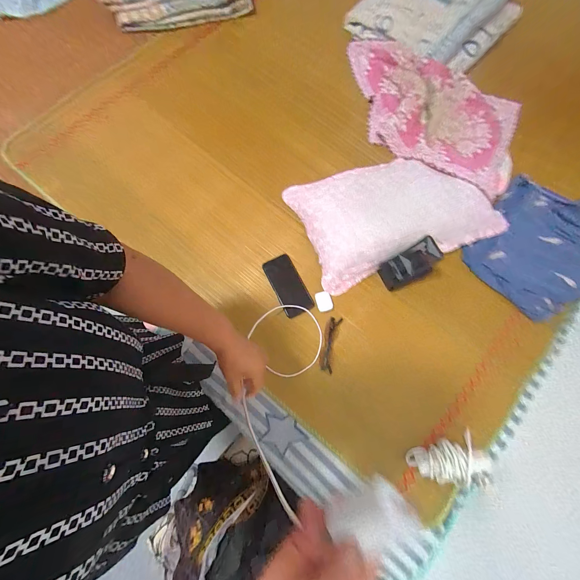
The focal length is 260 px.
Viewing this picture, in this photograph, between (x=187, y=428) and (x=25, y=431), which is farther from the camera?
(x=187, y=428)

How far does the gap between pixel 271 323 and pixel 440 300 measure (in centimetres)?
44.1

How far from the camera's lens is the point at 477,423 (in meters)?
0.595

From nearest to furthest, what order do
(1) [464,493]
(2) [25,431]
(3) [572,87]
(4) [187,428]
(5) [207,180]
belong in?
(2) [25,431] → (4) [187,428] → (1) [464,493] → (5) [207,180] → (3) [572,87]

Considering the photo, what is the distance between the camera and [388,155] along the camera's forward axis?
81.5 centimetres

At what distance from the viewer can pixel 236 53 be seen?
0.875 meters

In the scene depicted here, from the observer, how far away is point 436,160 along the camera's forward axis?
739mm

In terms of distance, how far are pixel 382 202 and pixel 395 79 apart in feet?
1.790

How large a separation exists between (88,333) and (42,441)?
8.1cm

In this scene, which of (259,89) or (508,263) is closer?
(508,263)

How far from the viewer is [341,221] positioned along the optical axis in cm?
66.2

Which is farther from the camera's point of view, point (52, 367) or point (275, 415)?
point (275, 415)

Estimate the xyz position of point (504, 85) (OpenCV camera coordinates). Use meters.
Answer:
(1.014, -0.966, 1.246)

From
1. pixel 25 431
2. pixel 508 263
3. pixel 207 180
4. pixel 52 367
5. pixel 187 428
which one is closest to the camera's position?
pixel 25 431

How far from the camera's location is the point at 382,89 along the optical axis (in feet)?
2.950

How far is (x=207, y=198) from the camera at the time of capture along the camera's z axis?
776 mm

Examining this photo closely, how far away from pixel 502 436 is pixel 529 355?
20.4 cm

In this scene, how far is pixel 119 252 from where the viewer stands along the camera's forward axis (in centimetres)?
30.8

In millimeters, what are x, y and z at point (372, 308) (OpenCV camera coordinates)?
(215, 49, 685)

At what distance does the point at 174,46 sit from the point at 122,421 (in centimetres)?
118.1

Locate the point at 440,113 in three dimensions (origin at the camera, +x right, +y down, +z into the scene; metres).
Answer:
(0.460, -0.540, 0.808)

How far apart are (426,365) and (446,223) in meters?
0.370

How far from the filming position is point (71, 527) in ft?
0.597
